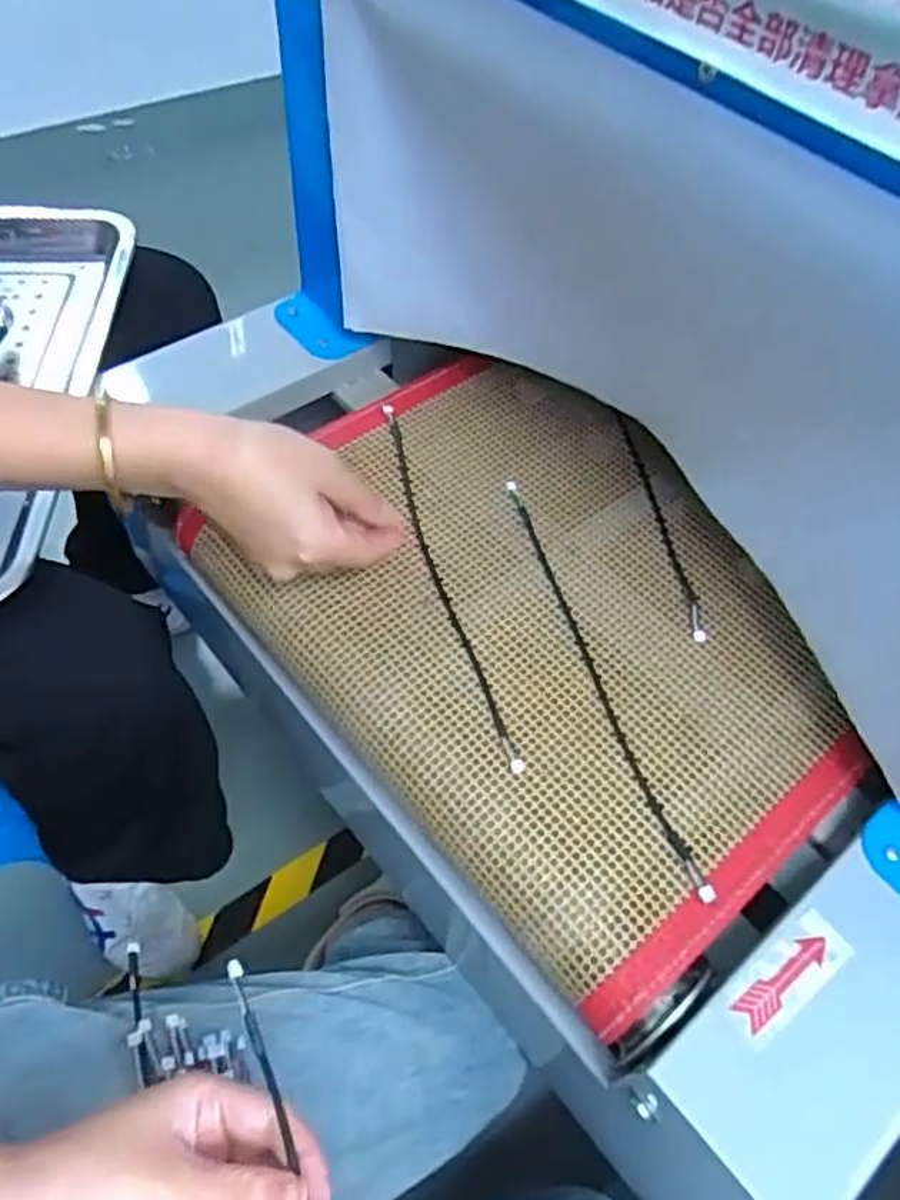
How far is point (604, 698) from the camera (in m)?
0.473
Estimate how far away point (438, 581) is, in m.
0.509
